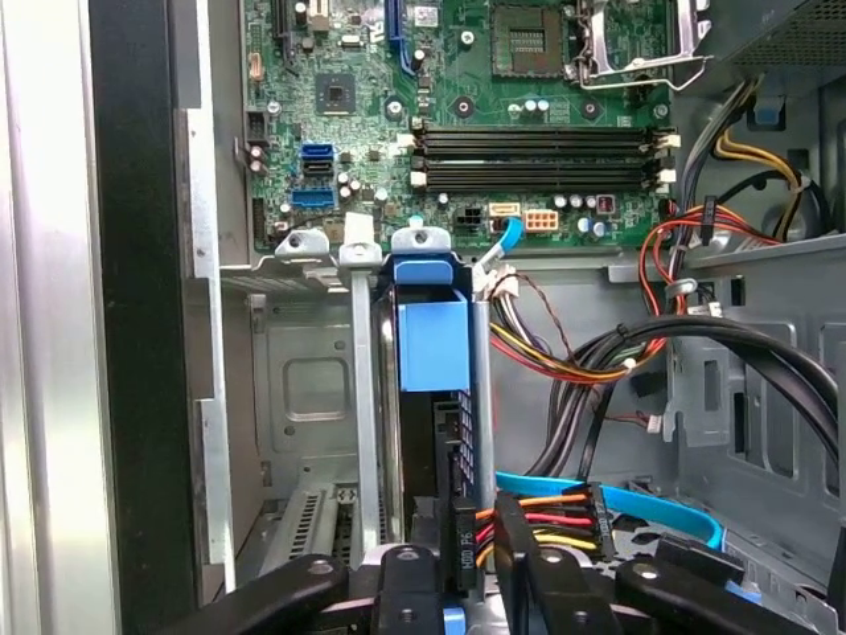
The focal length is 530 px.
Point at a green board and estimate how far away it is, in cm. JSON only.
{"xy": [463, 72], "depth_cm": 30.0}
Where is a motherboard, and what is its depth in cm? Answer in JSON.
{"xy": [442, 111], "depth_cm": 29.9}
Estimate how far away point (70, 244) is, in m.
0.296
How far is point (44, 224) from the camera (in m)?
0.294
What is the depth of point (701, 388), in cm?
27.3
